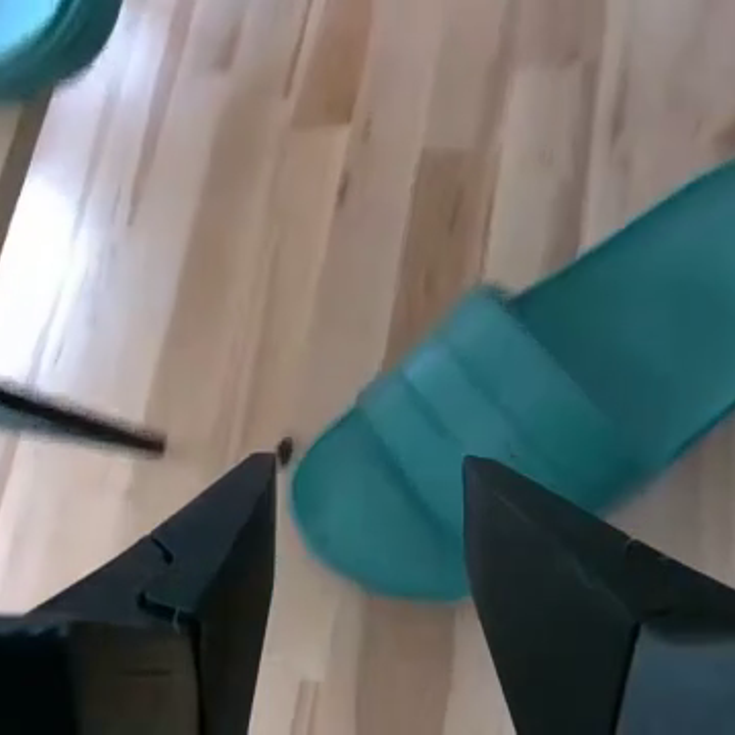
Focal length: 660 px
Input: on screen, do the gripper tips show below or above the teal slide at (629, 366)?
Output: Below
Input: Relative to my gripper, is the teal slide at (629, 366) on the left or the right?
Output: right
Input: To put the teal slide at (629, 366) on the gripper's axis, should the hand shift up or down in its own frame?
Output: Down
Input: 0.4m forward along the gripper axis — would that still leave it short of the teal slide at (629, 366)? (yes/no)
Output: No
